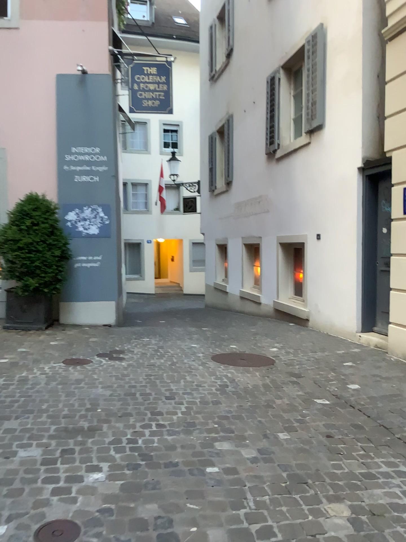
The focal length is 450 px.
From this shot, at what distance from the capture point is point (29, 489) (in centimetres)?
214

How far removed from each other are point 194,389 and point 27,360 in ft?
6.11

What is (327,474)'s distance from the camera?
242 centimetres

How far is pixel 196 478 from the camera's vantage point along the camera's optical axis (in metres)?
2.31

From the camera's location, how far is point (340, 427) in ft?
9.96

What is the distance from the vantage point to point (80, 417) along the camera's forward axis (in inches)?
119

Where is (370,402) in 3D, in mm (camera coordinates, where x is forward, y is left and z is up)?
(3533, -1325, -1081)

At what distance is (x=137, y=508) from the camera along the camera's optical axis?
203 cm

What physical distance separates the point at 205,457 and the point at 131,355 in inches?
98.3

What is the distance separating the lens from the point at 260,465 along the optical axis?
2477 millimetres

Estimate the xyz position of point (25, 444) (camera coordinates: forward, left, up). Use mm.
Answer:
(2602, 1027, -1042)

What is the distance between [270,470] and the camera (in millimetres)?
2436

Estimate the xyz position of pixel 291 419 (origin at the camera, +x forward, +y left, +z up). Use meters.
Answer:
(3.15, -0.63, -1.08)

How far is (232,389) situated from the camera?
3.78m
